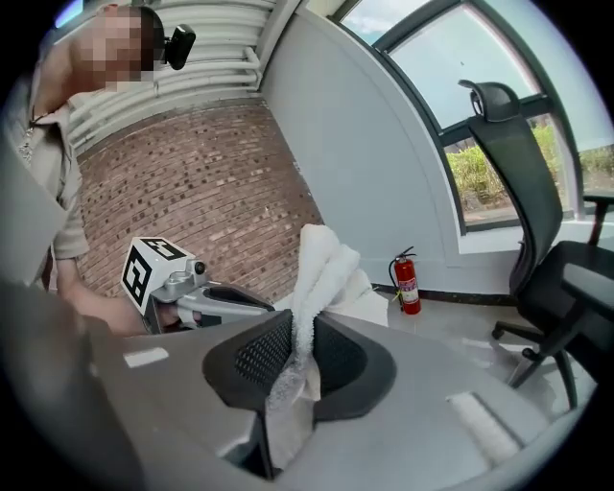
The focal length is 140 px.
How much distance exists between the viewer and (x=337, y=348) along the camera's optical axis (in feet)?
0.246

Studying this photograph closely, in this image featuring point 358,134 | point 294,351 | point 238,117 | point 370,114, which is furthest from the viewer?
point 238,117

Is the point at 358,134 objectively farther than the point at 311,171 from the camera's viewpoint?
No

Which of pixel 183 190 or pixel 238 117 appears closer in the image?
pixel 183 190

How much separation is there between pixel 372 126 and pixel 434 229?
29.92 inches

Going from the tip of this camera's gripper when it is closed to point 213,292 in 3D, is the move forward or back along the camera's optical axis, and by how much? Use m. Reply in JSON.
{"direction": "forward", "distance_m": 0.063}

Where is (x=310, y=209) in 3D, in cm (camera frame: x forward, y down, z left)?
(151.0, -32.7, -6.4)

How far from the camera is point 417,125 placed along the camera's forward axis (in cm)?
53.7

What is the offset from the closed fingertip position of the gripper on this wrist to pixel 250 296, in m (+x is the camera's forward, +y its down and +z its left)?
(0.062, 0.017, 0.060)

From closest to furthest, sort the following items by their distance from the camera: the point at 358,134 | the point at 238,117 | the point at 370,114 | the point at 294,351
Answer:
1. the point at 294,351
2. the point at 370,114
3. the point at 358,134
4. the point at 238,117

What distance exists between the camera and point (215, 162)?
1.078 metres

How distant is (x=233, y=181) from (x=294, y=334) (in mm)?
1351

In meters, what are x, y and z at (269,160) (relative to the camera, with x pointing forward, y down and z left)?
(1.327, -0.799, 0.350)

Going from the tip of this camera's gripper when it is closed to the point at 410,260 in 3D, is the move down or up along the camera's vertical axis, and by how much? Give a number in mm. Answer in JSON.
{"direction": "down", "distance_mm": 77}

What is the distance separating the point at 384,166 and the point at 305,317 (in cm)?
104.8

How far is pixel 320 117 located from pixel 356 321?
1.406 m

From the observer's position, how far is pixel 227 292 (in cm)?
18.1

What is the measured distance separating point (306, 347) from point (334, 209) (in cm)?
136.0

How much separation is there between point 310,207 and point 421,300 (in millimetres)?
1330

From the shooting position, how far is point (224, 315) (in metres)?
0.124

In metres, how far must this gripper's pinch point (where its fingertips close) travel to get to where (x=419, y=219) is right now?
1.017

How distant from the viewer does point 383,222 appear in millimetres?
1009

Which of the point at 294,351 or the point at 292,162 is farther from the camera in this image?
the point at 292,162

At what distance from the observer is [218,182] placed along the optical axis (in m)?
1.086

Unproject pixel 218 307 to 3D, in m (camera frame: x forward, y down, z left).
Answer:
(0.128, 0.068, 0.087)

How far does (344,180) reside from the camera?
113.0cm

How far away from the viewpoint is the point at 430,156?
0.572m
